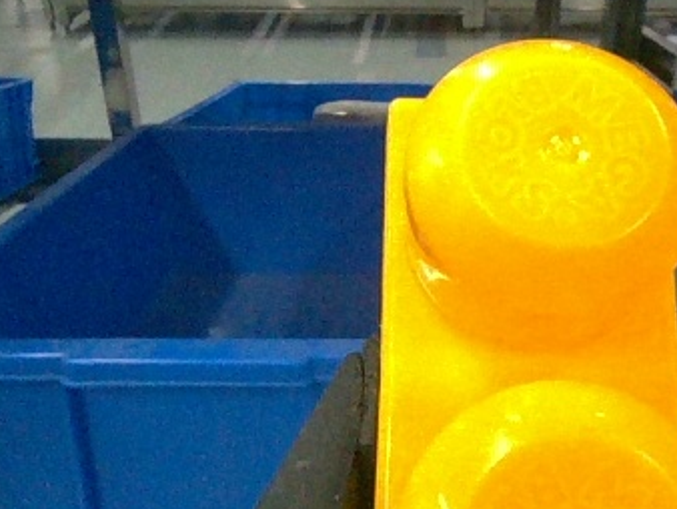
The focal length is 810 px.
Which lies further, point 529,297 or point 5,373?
point 5,373

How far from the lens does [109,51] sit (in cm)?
126.6

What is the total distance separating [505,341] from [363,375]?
0.56 inches

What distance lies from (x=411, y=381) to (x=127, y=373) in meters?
0.37

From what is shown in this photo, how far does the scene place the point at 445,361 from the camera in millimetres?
73

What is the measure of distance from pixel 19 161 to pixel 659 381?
4.588ft

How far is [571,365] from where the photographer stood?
0.07 metres

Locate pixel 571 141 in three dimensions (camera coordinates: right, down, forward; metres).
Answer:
(0.019, -0.009, 0.064)

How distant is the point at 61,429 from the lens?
45.8 cm

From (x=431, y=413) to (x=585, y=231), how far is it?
0.02m

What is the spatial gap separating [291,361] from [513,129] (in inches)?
14.09

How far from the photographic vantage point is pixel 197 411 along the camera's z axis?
0.45 m

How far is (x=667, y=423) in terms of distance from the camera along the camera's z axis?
64 millimetres

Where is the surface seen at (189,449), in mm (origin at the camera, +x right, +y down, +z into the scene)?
(-80, 106, 458)

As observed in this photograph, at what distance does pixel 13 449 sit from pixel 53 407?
0.04 m

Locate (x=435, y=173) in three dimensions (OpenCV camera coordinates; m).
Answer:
(0.008, -0.007, 0.066)

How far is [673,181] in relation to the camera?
63 millimetres

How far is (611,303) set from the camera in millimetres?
68

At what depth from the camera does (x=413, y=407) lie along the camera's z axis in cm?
7.2
